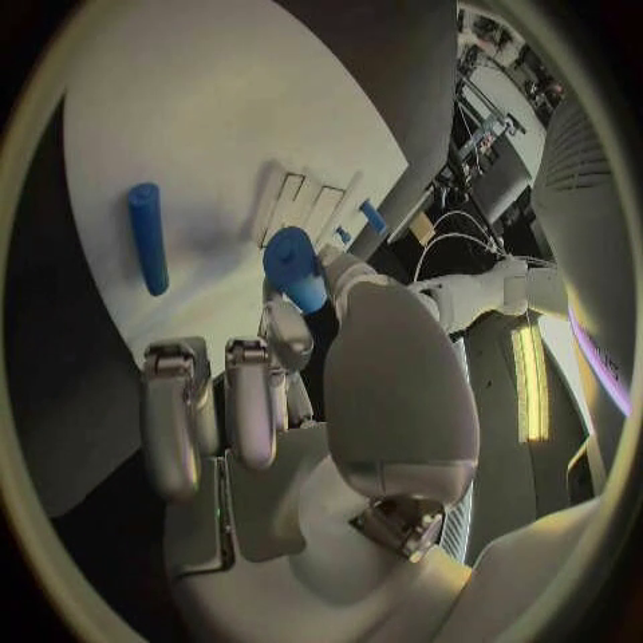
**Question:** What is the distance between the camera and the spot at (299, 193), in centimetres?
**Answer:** 12 cm

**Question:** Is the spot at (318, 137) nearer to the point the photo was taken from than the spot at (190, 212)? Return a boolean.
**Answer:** false

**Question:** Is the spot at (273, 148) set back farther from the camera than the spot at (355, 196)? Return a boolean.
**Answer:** false

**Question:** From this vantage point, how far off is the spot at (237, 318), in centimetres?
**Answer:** 22 cm

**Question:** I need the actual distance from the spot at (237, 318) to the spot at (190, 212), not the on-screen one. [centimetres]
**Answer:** 15 cm

